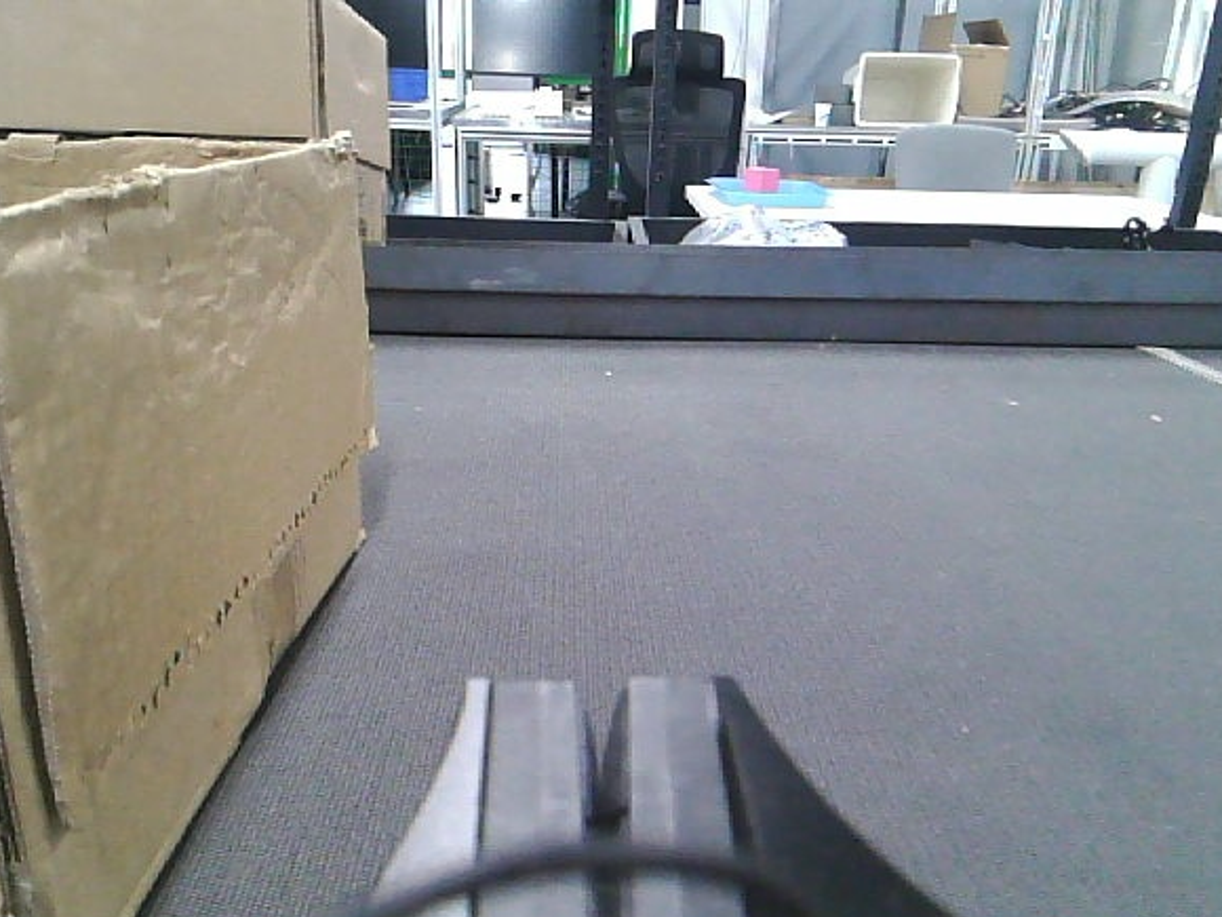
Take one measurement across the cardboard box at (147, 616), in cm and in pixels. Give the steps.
Actual size ≈ 20.6 cm
Edge pixels: (147, 169), (147, 892)
Apparent size = 892 − 169 = 723 px
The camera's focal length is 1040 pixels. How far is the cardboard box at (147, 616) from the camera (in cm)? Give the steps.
Distance = focal length × actual size ÷ apparent size = 1040 × 20.6 ÷ 723 = 29.6 cm
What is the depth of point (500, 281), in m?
0.919
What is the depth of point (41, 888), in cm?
25.1
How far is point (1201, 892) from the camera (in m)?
0.320
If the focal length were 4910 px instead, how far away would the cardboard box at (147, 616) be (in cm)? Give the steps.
Distance = focal length × actual size ÷ apparent size = 4910 × 20.6 ÷ 723 = 139.9 cm
